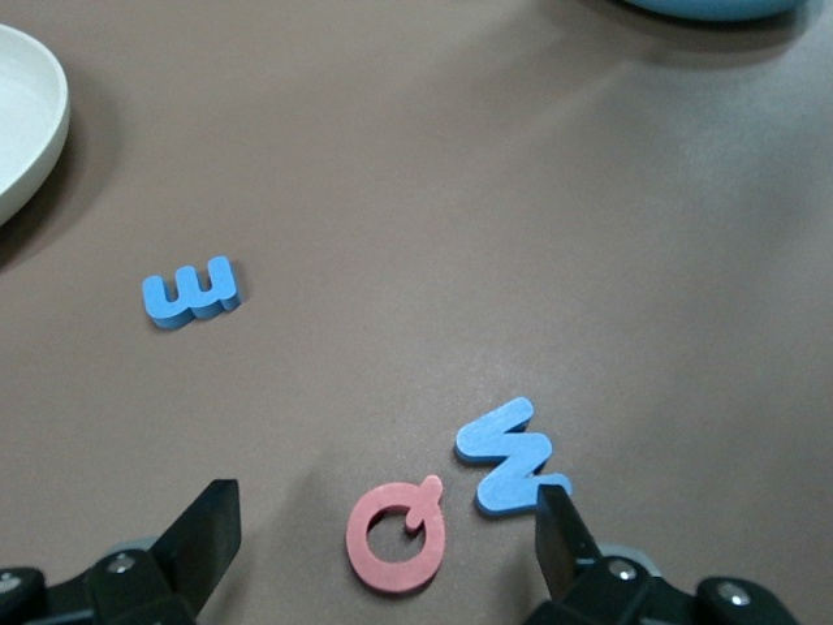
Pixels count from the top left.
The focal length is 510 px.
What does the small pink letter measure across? Width-wise, the small pink letter comes in at 3.1 cm.
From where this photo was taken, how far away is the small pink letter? The small pink letter is at a depth of 16.4 cm.
